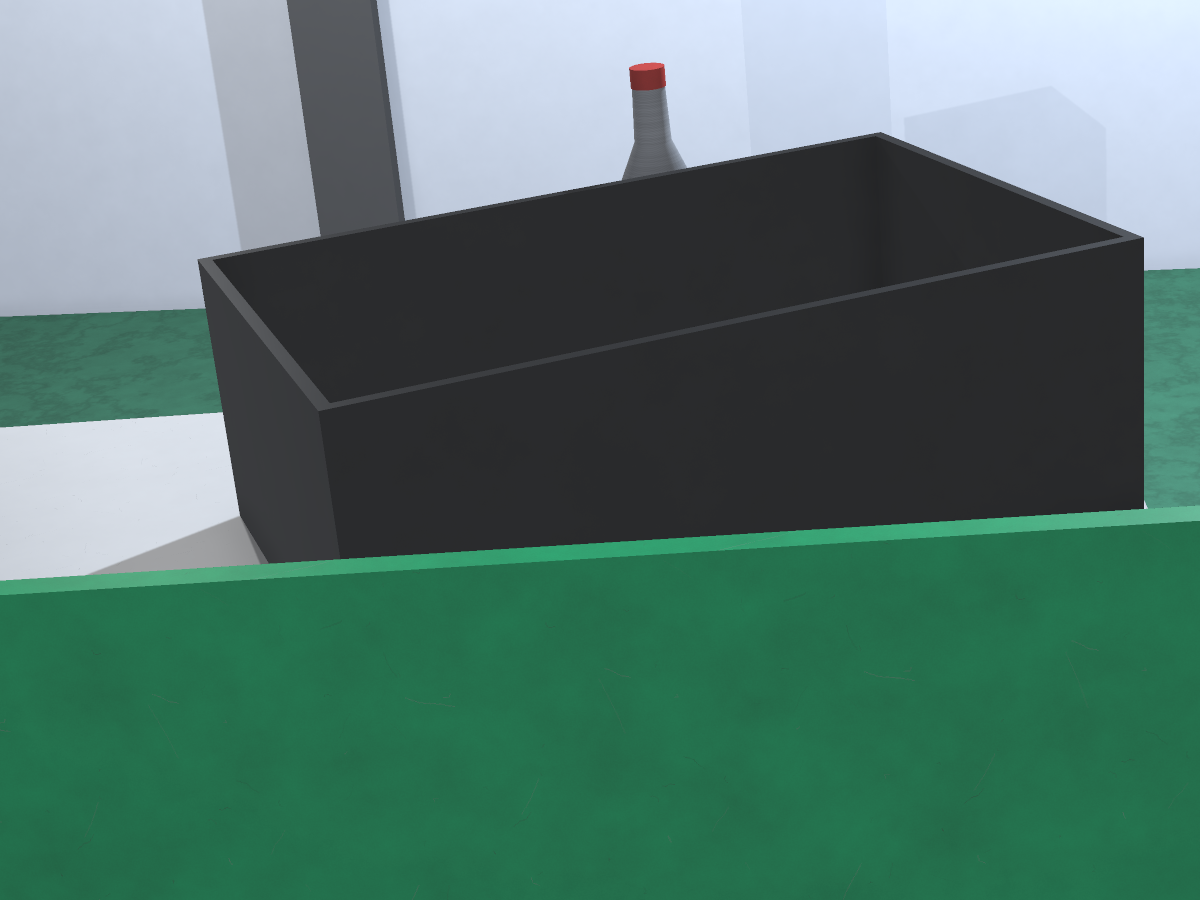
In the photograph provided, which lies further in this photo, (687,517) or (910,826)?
(687,517)

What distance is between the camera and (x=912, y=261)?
1.872 metres

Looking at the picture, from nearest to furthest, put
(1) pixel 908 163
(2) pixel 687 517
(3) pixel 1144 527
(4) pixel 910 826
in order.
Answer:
1. (3) pixel 1144 527
2. (4) pixel 910 826
3. (2) pixel 687 517
4. (1) pixel 908 163

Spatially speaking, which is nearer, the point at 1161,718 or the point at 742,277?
the point at 1161,718

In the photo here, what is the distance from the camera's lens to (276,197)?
4.316 metres

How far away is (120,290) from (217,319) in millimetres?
2848

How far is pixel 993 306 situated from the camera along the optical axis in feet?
4.986

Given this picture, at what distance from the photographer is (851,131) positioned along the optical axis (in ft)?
12.582

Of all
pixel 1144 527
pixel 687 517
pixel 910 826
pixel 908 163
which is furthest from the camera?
pixel 908 163

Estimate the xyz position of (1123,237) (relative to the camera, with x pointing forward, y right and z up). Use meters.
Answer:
(1.550, 0.370, 0.150)

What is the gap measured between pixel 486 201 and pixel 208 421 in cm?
228.1

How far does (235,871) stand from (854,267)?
2.872ft

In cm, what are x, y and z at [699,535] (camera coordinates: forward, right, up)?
(149.4, 6.8, -5.8)

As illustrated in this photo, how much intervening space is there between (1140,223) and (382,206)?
1.429 meters

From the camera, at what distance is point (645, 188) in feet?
5.992

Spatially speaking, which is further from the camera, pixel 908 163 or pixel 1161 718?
pixel 908 163

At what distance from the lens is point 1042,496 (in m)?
1.586

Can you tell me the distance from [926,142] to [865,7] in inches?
15.77

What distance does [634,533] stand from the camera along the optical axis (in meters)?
1.476

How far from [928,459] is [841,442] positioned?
0.236 ft

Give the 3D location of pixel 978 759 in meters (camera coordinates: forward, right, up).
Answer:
(1.225, 0.212, -0.173)

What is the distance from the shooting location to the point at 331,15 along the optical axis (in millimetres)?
4079

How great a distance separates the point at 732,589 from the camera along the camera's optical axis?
47.03 inches
